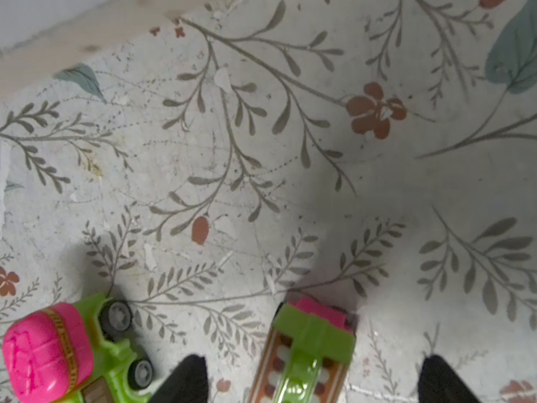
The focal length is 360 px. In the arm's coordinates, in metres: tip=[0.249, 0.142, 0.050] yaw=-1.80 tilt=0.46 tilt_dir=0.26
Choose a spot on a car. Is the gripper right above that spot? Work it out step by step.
Car: pixel (301, 379)
Going straight down, the gripper lands at: (318, 353)
Offset right in the image ≈ -0.004 m
Offset up in the image ≈ -0.007 m
Image right, in the arm's axes = (cos(yaw), sin(yaw)) = (cos(-1.80), sin(-1.80)) = (-0.227, -0.974)
Image up, in the arm's axes = (-sin(yaw), cos(yaw)) = (0.974, -0.227)
Move = offset right × image right + offset up × image up = -0.004 × (-0.227, -0.974) + (-0.007) × (0.974, -0.227) = (-0.006, 0.005) m
New position = tip + move = (0.249, 0.142) + (-0.006, 0.005) = (0.243, 0.147) m
Distance to move = √((-0.006)² + 0.005²) = 0.008 m
Lined up (within 0.02 m)? 0.008 < 0.02, so yes
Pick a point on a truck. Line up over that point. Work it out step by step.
Truck: pixel (73, 360)
Going straight down, the gripper lands at: (318, 353)
Offset right in the image ≈ -0.089 m
Offset up in the image ≈ -0.016 m
Image right, in the arm's axes = (cos(yaw), sin(yaw)) = (cos(-1.80), sin(-1.80)) = (-0.227, -0.974)
Image up, in the arm's axes = (-sin(yaw), cos(yaw)) = (0.974, -0.227)
Move = offset right × image right + offset up × image up = -0.089 × (-0.227, -0.974) + (-0.016) × (0.974, -0.227) = (0.005, 0.090) m
New position = tip + move = (0.249, 0.142) + (0.005, 0.090) = (0.254, 0.232) m
Distance to move = √(0.005² + 0.090²) = 0.090 m
Lined up to begin with (within 0.02 m)? 0.090 ≥ 0.02, so no
